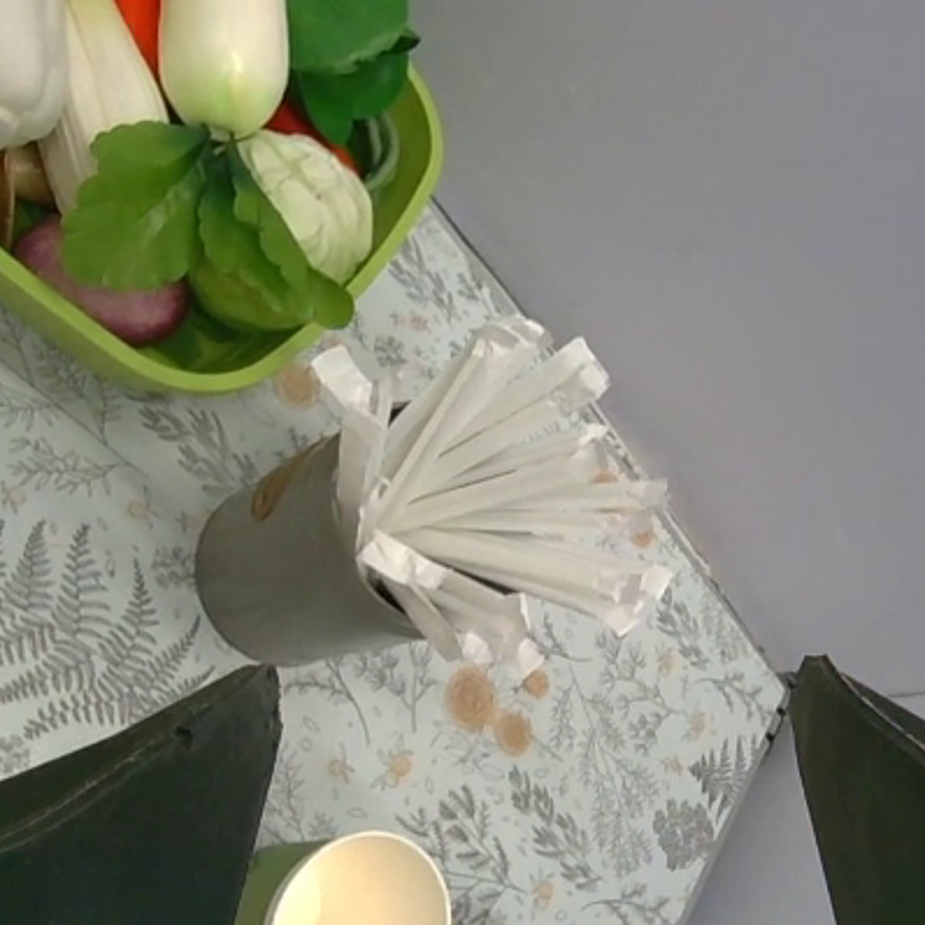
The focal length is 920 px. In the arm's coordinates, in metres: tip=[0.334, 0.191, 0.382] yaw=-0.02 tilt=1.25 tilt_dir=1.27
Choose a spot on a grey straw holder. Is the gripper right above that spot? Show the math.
Grey straw holder: at (282, 591)
Where the gripper would land: (39, 770)
Error right in the picture: about 0.073 m
Error up in the picture: about 0.080 m
Picture right, in the arm's axes = (cos(yaw), sin(yaw)) = (cos(-0.02), sin(-0.02)) = (1.000, -0.020)
Picture up, in the arm's axes = (-sin(yaw), cos(yaw)) = (0.020, 1.000)
Move = error right * picture right + error up * picture up = 0.073 * (1.000, -0.020) + 0.080 * (0.020, 1.000) = (0.075, 0.079) m
New position = tip + move = (0.334, 0.191) + (0.075, 0.079) = (0.409, 0.270) m
Length of the move = sqrt(0.075^2 + 0.079^2) = 0.109 m
Lined up (within 0.02 m)? 0.109 >= 0.02, so no
